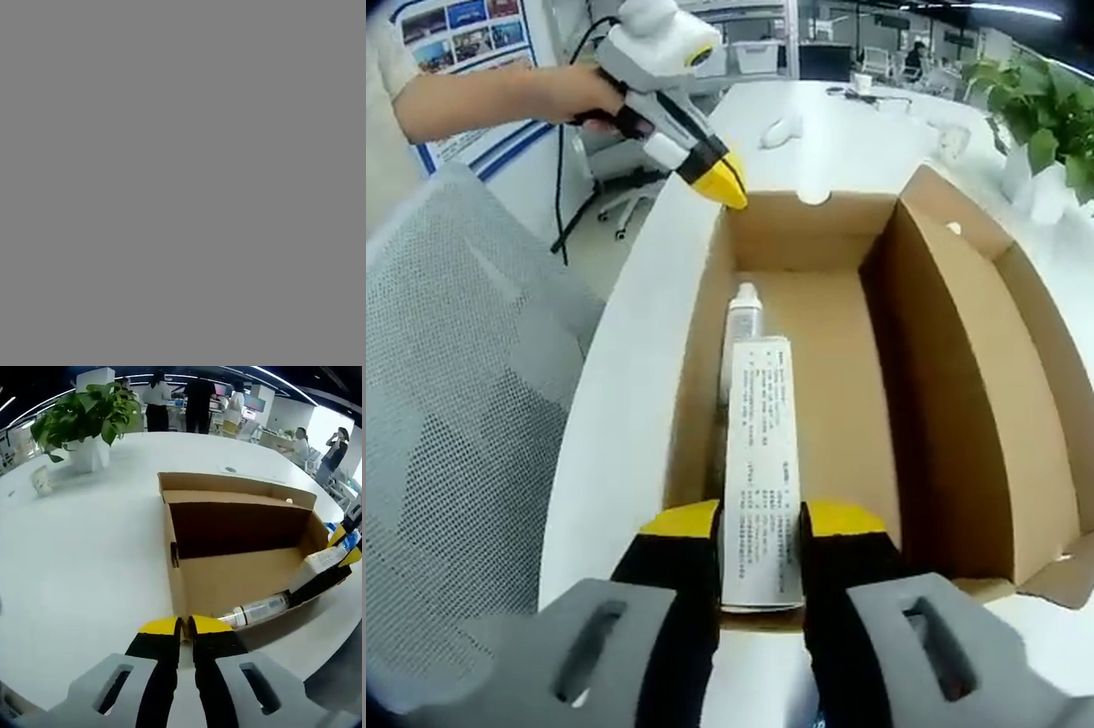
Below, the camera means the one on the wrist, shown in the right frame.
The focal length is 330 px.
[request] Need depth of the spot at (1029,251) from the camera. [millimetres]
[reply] Roughly 305 mm.
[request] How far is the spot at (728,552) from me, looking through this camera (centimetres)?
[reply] 10.0 cm from the camera.
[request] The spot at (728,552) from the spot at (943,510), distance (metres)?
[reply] Around 0.137 m.
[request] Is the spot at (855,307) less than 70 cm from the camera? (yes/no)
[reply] Yes
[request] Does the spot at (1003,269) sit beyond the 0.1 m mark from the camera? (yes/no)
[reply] Yes
